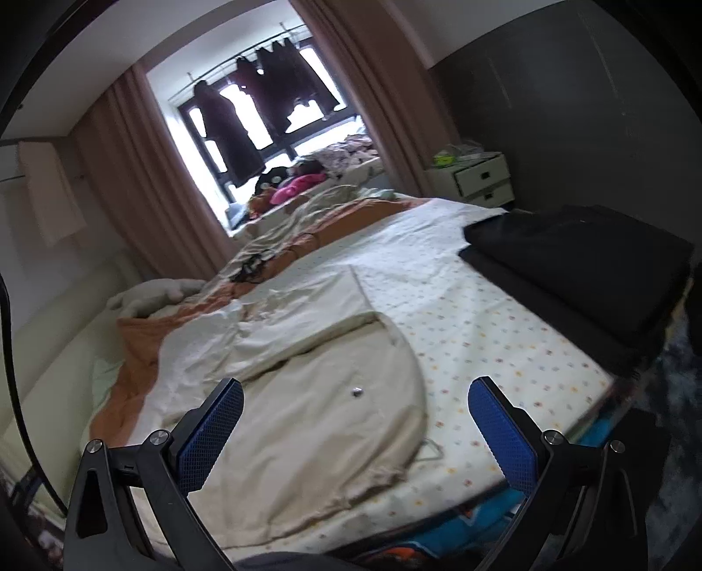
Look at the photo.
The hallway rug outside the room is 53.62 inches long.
Compared with the spot at (402, 280), is the spot at (431, 450) farther from the camera?
Answer: no
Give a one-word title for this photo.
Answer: Bedroom
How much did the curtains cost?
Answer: The photo can't show what the curtains cost.
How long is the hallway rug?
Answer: 53.62 inches
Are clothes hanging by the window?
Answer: Yes, dark ones are.
please estimate depth for the white bedside cabinet at (478, 176)
(Unit: m)
Answer: 1.36
